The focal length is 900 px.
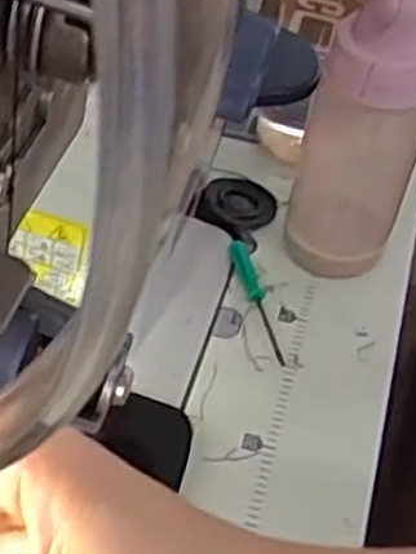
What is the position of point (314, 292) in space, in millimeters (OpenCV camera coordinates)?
(69, 10, 589)

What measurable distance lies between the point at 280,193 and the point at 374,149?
10.2cm

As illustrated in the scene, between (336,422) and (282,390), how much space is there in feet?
0.120

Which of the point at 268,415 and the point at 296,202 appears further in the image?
the point at 296,202

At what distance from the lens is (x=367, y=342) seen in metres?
0.564

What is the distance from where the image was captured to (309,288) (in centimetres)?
59.0

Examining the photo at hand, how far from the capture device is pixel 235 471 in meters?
0.496

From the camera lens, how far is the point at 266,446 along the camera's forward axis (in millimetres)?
508

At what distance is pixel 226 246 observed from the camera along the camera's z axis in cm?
60.8

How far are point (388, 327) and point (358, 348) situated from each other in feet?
0.081

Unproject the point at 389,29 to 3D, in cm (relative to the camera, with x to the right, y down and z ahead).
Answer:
(9.5, -13.0, 47.9)

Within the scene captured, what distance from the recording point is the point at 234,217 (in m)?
0.625

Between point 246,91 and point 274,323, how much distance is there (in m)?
0.219

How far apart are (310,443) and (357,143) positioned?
19.3cm

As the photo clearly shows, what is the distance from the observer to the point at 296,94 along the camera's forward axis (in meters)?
0.388

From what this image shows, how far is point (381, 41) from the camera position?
0.480m

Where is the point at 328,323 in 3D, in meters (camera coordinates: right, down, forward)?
(0.077, 0.030, 0.575)

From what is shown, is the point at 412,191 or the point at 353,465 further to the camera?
the point at 412,191

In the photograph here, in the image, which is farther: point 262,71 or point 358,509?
point 358,509

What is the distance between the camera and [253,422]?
0.516 metres

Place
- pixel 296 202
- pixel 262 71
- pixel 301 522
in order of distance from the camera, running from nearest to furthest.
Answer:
pixel 262 71 → pixel 301 522 → pixel 296 202

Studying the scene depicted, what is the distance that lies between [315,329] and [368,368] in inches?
1.63

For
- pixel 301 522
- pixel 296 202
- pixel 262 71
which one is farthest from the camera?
pixel 296 202
